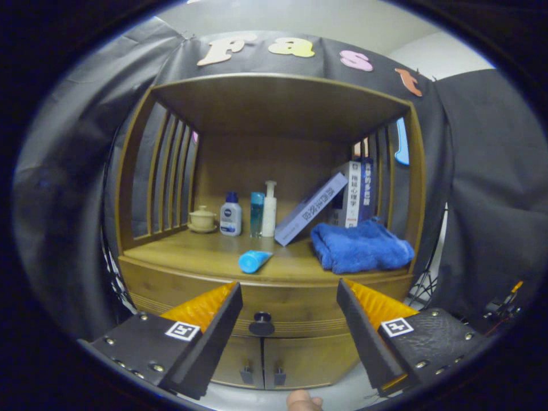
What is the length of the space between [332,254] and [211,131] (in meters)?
0.526

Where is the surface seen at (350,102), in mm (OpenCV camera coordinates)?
(153, -251, 311)

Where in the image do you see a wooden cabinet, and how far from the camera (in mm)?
(269, 297), 236 mm

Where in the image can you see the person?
(303, 401)

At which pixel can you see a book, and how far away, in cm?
[311,209], 42.7 cm

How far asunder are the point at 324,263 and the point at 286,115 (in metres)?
0.392

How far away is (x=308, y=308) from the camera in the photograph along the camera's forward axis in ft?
0.778

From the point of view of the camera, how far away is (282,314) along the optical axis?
9.36 inches

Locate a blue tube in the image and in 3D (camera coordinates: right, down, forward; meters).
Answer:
(254, 261), at (-0.029, 0.089, 0.252)

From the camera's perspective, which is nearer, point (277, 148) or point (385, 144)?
point (385, 144)

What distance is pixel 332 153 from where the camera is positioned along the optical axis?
1.949 feet

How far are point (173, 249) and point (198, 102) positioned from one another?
14.35 inches

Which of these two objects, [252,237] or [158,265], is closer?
[158,265]

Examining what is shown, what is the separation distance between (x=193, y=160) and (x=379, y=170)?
21.75 inches

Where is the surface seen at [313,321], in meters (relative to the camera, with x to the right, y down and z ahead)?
(0.059, 0.210, 0.238)

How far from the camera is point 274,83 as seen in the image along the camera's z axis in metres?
0.275

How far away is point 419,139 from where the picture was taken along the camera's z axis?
247mm

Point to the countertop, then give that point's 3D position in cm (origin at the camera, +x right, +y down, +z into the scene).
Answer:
(206,254), at (-13.0, 10.4, 32.9)

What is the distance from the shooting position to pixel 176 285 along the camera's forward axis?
236 mm

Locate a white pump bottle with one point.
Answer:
(269,209)

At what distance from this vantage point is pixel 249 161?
59.3cm

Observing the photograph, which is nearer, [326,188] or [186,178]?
[326,188]

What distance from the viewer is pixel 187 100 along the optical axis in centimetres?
31.7
